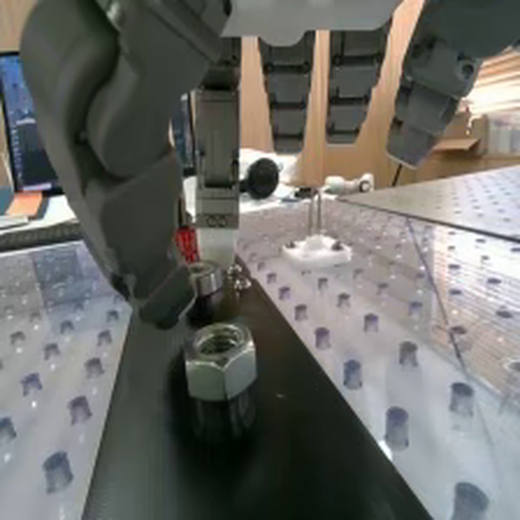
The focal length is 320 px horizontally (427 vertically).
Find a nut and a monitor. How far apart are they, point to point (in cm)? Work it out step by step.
Nut: pixel (221, 360), depth ≈ 8.1 cm
Monitor: pixel (31, 168), depth ≈ 93.6 cm
Difference across the image ≈ 71.4 cm
Depth difference = 93.6 - 8.1 = 85.5 cm
Straight-line distance = sqrt(difference across the image^2 + depth difference^2) = sqrt(71.4^2 + 85.5^2) = 111.4 cm
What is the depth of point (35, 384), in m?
0.131
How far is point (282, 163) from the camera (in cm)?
117.9
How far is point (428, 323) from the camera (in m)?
0.137
